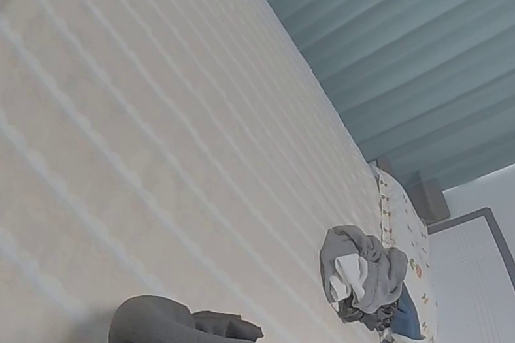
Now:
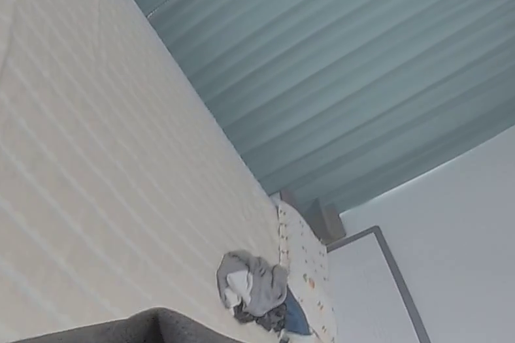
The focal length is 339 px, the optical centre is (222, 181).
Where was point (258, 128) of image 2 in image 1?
[357, 85]
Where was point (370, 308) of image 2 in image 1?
[478, 306]
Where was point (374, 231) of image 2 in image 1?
[485, 214]
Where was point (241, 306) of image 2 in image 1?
[350, 300]
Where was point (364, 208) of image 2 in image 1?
[470, 186]
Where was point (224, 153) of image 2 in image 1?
[322, 108]
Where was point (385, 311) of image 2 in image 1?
[495, 312]
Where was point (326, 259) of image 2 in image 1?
[428, 242]
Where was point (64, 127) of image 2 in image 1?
[124, 39]
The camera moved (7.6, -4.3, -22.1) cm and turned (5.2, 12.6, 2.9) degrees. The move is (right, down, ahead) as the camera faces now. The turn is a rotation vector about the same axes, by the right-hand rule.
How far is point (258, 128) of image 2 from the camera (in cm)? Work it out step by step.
Same point in image 1: (357, 85)
Lens distortion: too large to triangulate
Depth by eye: about 199.4 cm
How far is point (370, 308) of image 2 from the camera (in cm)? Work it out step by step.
Same point in image 1: (478, 306)
Lens distortion: too large to triangulate
Depth by eye: about 144.1 cm
